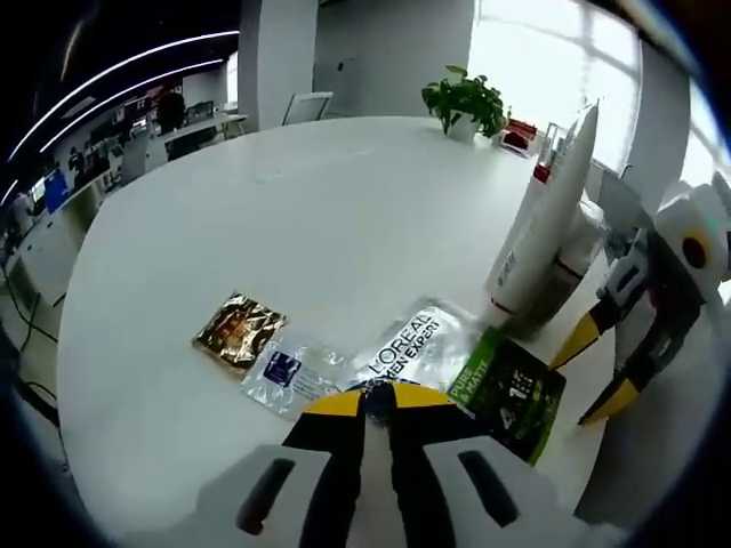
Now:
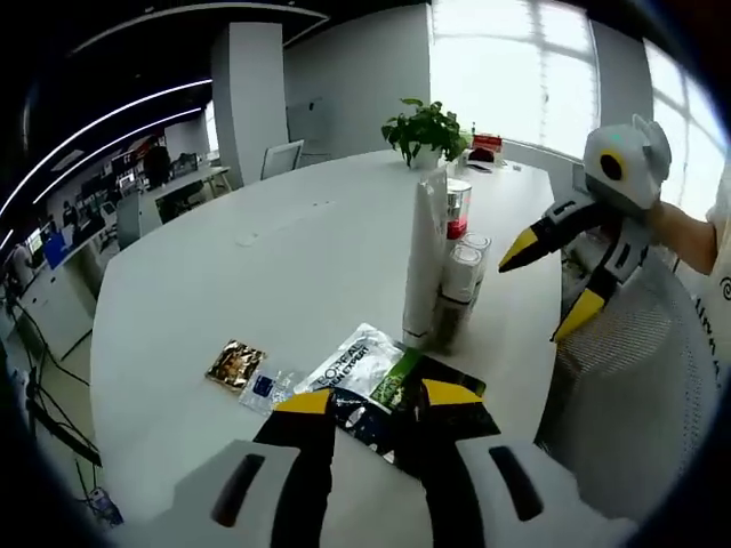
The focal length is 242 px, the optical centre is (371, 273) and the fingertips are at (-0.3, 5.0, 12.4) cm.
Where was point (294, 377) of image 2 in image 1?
[333, 358]
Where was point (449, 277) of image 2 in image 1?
[573, 242]
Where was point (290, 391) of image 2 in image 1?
[327, 379]
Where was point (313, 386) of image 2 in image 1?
[363, 374]
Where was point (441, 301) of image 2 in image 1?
[554, 271]
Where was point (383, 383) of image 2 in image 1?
[462, 374]
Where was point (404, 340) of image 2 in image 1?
[485, 317]
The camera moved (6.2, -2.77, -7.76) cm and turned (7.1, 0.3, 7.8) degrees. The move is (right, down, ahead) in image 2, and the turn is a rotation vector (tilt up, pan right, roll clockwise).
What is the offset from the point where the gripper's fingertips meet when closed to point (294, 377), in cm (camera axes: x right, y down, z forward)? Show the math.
Same point in image 1: (333, 358)
Lens distortion: too large to triangulate
Depth by eye ~ 22.9 cm
Right of the camera ~ -8.2 cm
Down from the camera ~ 11.0 cm
From the fingertips = (right, down, depth) - fingertips = (-8.2, 11.0, 22.9) - (-0.3, 5.0, 12.4) = (-7.9, 6.0, 10.5) cm
Between the fingers? no
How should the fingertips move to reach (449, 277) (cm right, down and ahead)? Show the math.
Same point in image 1: (573, 242)
Lens distortion: too large to triangulate
Depth by eye ~ 19.6 cm
Right of the camera ~ 6.6 cm
Down from the camera ~ 0.4 cm
From the fingertips = (right, down, depth) - fingertips = (6.6, 0.4, 19.6) - (-0.3, 5.0, 12.4) = (6.9, -4.6, 7.2) cm
Between the fingers? no
